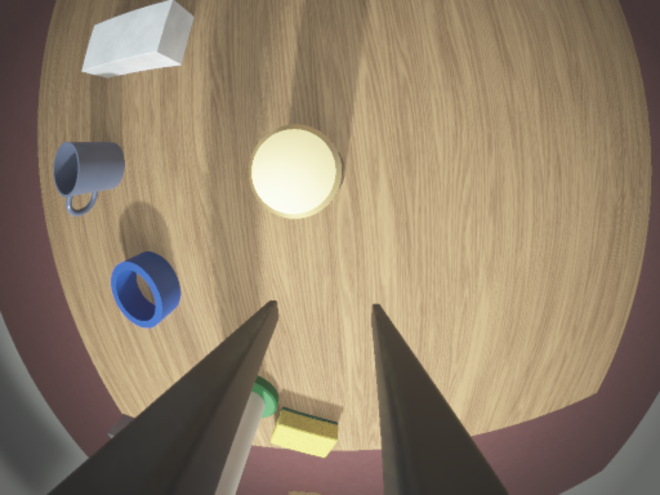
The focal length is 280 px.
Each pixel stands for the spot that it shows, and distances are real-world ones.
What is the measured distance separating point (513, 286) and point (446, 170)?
0.602ft

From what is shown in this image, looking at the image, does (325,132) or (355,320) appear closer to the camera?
(325,132)

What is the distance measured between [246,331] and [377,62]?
0.982 feet

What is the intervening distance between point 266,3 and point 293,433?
60.1cm

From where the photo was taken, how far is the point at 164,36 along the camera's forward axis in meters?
0.215

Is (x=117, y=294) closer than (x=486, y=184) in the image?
No

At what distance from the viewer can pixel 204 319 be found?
362 mm

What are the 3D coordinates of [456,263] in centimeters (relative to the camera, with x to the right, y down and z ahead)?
(15.4, 2.0, 31.4)

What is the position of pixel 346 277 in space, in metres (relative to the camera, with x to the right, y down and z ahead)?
(0.019, 0.036, 0.329)

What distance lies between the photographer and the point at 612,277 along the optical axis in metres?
0.299

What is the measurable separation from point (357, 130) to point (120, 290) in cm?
38.2

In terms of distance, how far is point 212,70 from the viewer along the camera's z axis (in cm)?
27.1

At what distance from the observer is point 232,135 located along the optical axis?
0.293 metres

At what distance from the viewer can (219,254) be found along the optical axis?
1.093 feet

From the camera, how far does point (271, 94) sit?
10.92 inches

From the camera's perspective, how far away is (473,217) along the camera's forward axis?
0.298 m
